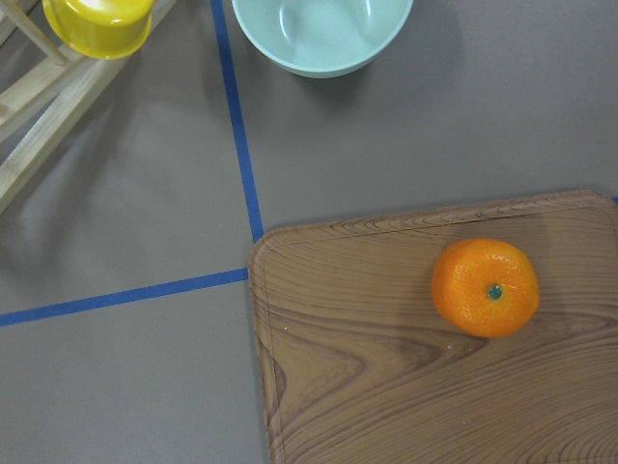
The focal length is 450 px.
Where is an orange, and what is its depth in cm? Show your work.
Location: (484, 284)
Endpoints: (485, 239), (485, 336)
Size in the image = 336 − 239 = 97 px
True size ≈ 6.8 cm
Depth = focal length × true size ÷ size in the image = 450 × 6.8 ÷ 97 = 31.5 cm
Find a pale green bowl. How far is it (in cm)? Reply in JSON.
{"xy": [314, 38], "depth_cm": 37.2}
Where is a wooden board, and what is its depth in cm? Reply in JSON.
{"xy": [372, 381], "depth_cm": 35.1}
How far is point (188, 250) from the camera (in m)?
0.378
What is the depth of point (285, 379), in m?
0.356
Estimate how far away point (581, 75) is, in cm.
36.9
